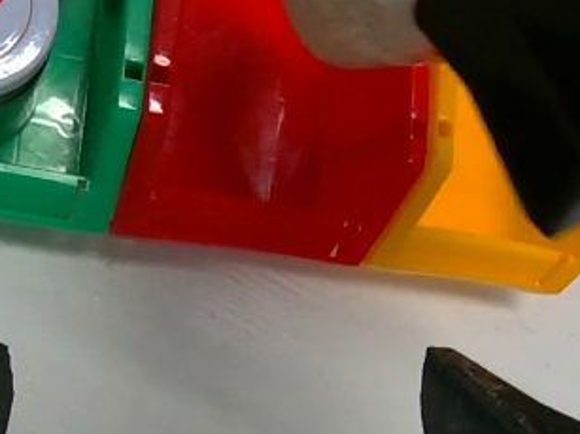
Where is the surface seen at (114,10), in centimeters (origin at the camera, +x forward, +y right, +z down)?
(29.4, -6.9, -8.1)

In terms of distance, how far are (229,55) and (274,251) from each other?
4.04 inches

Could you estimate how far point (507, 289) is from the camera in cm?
42.6

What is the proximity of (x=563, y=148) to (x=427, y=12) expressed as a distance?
0.06 meters

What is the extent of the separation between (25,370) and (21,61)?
0.473ft

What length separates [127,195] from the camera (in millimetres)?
295

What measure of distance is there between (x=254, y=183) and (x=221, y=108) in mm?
40

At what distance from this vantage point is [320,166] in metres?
0.38

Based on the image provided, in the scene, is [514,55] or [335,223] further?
[335,223]

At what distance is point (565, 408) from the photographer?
43.3 centimetres

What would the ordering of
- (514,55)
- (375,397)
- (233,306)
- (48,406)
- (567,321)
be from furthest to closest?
(567,321) > (375,397) > (233,306) > (48,406) > (514,55)

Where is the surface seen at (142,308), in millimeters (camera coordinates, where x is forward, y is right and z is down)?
(340, -69, 43)

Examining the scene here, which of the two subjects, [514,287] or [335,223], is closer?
[335,223]

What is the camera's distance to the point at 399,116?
1.061ft

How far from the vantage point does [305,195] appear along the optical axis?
377 millimetres

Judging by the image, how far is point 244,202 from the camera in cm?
31.6

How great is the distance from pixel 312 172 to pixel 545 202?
20.9 cm

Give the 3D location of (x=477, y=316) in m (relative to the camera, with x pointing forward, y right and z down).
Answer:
(0.415, 0.103, 0.055)

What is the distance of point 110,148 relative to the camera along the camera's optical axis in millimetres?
278

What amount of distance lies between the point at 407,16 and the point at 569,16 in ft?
0.25

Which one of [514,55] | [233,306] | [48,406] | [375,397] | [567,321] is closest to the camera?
[514,55]

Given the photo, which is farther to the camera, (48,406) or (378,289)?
(378,289)

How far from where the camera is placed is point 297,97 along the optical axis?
382mm
